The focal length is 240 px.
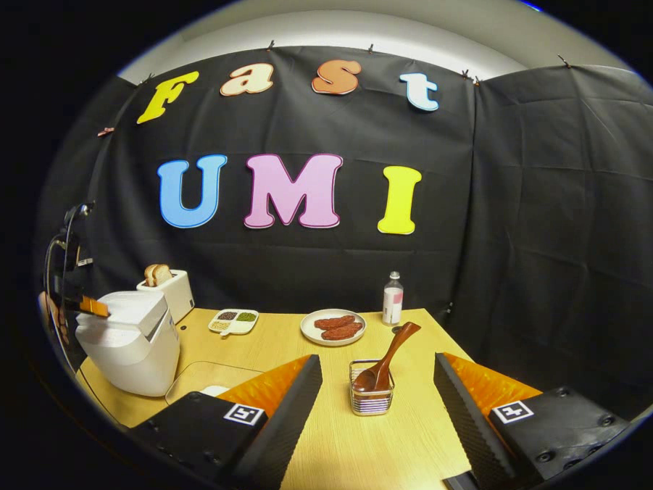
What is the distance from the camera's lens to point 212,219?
2.646 ft

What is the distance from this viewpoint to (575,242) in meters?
0.425

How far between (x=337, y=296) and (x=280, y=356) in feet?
1.338

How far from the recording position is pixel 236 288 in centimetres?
85.6

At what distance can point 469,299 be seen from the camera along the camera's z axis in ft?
2.917

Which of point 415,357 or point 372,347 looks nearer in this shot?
point 415,357

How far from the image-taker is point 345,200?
86.1 cm

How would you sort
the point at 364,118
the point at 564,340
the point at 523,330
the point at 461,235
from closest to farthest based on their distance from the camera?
the point at 564,340
the point at 523,330
the point at 364,118
the point at 461,235

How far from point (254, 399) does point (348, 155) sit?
90.7cm

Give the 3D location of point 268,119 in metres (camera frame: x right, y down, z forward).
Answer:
(-0.264, -0.566, 0.785)

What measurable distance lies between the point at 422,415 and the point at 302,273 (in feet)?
2.216

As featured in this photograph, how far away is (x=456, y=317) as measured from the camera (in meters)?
0.948

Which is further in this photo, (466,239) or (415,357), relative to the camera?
(466,239)

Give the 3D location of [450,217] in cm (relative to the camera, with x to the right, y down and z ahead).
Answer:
(54.9, -15.0, 92.9)

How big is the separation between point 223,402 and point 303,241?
79.0cm

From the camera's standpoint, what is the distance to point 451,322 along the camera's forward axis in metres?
0.971

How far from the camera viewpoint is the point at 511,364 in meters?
0.586

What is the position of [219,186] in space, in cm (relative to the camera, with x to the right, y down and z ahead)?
(-41.7, -24.9, 79.3)

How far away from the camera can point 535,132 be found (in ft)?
1.810

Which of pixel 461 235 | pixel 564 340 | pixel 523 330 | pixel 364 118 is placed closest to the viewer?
pixel 564 340

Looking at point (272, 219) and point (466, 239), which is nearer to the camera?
point (272, 219)

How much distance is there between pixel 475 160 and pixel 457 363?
118.1cm

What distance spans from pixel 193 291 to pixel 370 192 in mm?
854
